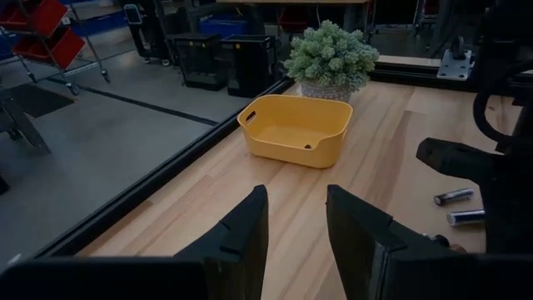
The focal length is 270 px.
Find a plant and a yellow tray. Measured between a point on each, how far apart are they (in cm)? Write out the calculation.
Plant: at (331, 59), depth ≈ 42.5 cm
Yellow tray: at (295, 125), depth ≈ 45.1 cm
Gap in the image plane ≈ 11.6 cm
Depth gap = 45.1 - 42.5 = 2.6 cm
Total distance = sqrt(gap in the image plane^2 + depth gap^2) = sqrt(11.6^2 + 2.6^2) = 11.9 cm
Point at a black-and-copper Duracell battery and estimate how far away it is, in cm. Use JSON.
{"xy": [463, 194], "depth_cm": 30.4}
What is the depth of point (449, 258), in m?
0.041
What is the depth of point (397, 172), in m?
0.351
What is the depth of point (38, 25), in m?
2.801
